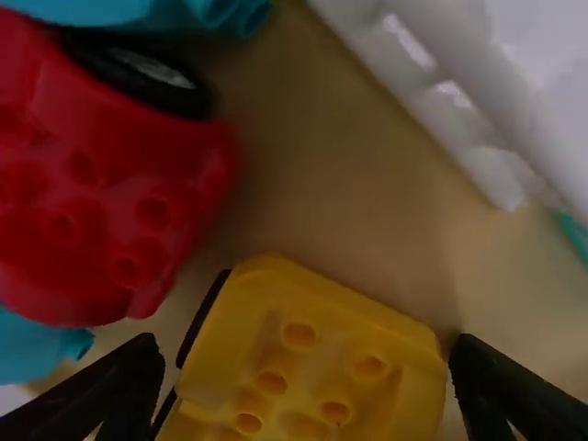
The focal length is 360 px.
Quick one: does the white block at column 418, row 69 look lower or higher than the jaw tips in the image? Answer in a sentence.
In the image, the white block at column 418, row 69 appears higher than the jaw tips.
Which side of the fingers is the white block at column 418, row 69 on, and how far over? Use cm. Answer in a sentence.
Seen from the wrist camera, the white block at column 418, row 69 is offset from the fingertips by 2.4 cm right.
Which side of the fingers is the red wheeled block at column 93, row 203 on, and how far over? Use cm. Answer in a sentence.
Seen from the wrist camera, the red wheeled block at column 93, row 203 is offset from the fingertips by 4.7 cm left.
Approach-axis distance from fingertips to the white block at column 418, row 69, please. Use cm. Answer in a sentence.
Measured along the approach axis, the fingertips are short of the white block at column 418, row 69 by 1.3 cm.
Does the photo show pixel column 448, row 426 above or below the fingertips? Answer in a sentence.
Pixel column 448, row 426 appears below the fingertips in the photo.
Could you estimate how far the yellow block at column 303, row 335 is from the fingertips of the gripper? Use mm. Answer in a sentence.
The straight-line distance between the gripper tips and the yellow block at column 303, row 335 is 15 mm.
